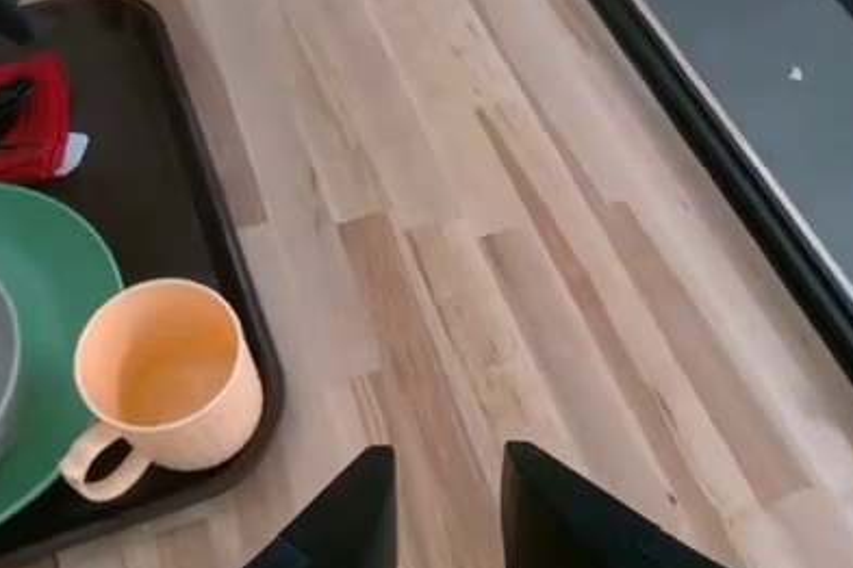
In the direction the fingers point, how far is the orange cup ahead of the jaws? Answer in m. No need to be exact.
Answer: Around 0.29 m
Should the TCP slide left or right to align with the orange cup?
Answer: Left
